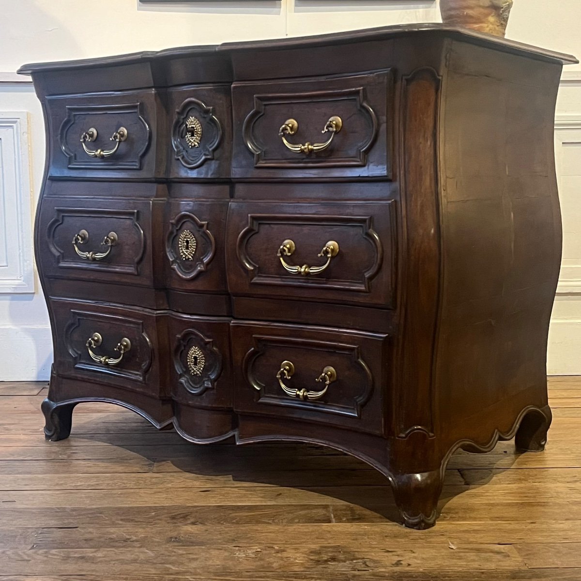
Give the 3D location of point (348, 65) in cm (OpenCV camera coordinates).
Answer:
(11, -43, 132)

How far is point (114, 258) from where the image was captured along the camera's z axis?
167cm

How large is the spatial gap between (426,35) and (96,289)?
99 cm

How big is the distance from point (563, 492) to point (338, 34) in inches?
43.3

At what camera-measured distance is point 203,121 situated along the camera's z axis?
1.51m

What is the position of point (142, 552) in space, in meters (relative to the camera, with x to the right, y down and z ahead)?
(-0.28, 0.50, 1.33)

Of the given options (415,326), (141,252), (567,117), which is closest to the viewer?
(415,326)

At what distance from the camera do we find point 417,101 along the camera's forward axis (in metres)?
1.29

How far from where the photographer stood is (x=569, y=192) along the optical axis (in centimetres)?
229

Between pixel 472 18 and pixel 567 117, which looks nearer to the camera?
pixel 472 18

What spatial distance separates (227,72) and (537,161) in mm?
733

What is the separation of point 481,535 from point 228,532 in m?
0.50

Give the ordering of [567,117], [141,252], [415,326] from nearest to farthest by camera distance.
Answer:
1. [415,326]
2. [141,252]
3. [567,117]

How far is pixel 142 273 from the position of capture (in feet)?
5.32

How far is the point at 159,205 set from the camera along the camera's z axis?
159 centimetres

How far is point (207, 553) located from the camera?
4.35 ft

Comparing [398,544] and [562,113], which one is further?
[562,113]

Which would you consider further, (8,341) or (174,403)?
(8,341)

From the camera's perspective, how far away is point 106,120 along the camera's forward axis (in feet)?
5.39

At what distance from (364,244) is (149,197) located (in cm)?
54

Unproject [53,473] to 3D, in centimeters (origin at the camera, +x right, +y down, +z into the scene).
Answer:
(-58, 45, 169)

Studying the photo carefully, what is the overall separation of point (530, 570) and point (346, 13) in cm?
170

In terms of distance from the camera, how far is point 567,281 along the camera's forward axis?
7.68 ft
